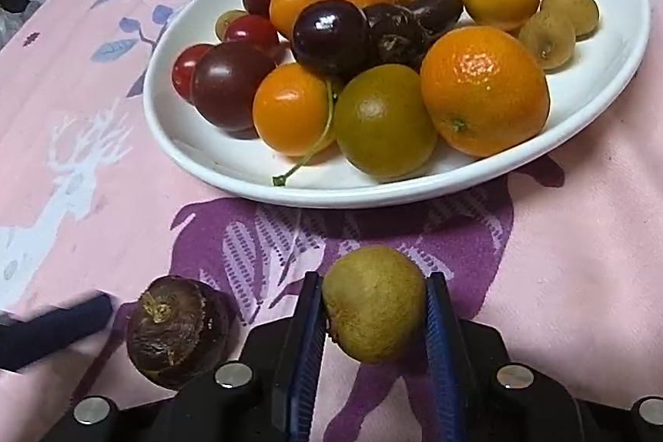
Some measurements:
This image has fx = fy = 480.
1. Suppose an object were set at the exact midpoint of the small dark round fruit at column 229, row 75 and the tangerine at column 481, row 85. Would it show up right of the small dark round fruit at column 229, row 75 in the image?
yes
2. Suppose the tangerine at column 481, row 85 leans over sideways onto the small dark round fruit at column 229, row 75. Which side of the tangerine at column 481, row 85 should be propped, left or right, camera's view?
left
